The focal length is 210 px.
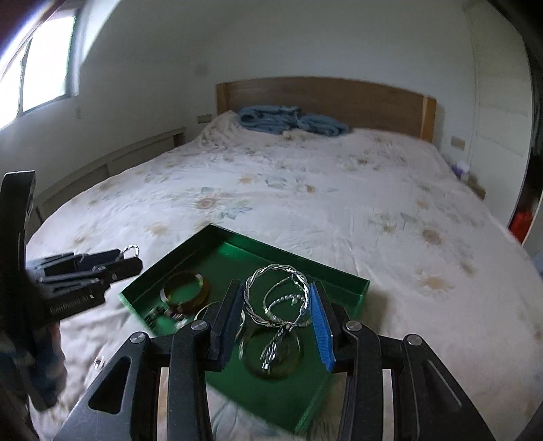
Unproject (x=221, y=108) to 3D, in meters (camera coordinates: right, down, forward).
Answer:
(-0.484, -1.083, 1.573)

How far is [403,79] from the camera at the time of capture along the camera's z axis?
3.532 feet

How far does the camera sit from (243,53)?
1303mm

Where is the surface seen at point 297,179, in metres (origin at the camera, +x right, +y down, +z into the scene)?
(0.066, -0.167, 0.656)

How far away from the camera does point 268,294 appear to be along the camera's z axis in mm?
288

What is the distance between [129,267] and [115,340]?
0.524 feet

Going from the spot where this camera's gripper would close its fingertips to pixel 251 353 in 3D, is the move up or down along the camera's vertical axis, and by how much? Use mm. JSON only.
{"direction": "down", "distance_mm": 104}

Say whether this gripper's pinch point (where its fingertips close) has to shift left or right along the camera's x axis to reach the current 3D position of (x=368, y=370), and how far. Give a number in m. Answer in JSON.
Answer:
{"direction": "right", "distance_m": 0.028}

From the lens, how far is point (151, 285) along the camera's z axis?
0.287m

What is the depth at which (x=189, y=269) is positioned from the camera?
0.328m

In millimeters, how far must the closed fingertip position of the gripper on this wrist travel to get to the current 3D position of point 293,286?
177

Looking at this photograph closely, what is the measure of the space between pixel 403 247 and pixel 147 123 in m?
1.936

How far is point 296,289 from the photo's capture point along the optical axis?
294mm

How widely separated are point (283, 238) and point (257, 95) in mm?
1548

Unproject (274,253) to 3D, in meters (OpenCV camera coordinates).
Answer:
(-0.003, 0.036, 0.331)

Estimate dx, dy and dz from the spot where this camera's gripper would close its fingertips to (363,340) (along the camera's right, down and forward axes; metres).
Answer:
(0.031, 0.004, -0.064)

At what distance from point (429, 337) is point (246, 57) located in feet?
6.658

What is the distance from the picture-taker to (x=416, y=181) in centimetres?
68.4

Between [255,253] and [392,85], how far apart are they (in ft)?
5.494

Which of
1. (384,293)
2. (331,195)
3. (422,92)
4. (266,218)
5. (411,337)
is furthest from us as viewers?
(422,92)

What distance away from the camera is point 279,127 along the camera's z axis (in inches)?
48.65

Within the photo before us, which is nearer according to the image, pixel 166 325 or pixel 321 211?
pixel 166 325

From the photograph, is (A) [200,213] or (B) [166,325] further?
(A) [200,213]

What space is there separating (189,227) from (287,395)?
37.5cm

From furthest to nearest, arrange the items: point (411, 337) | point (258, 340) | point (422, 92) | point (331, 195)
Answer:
point (422, 92) → point (331, 195) → point (258, 340) → point (411, 337)

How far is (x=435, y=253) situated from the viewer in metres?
0.334

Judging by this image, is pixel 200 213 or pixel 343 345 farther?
pixel 200 213
